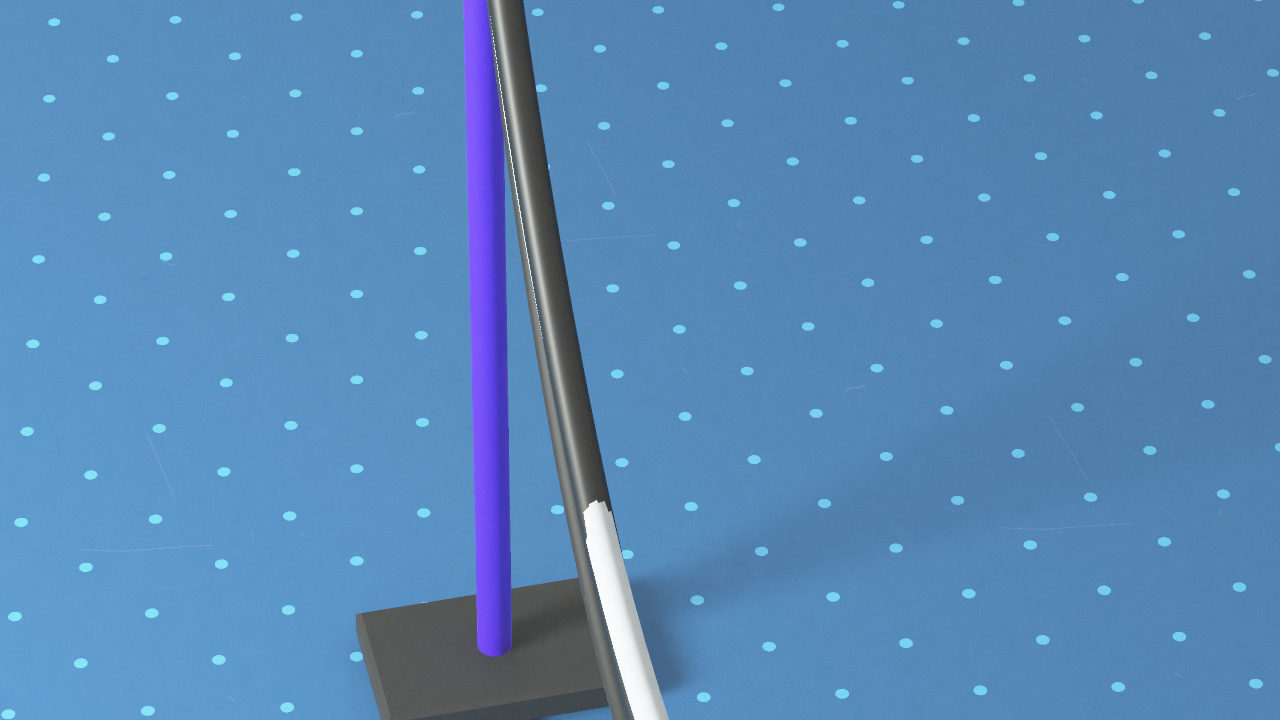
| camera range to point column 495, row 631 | 7 ft |
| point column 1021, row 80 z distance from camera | 8 ft |
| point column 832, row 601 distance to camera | 7 ft |
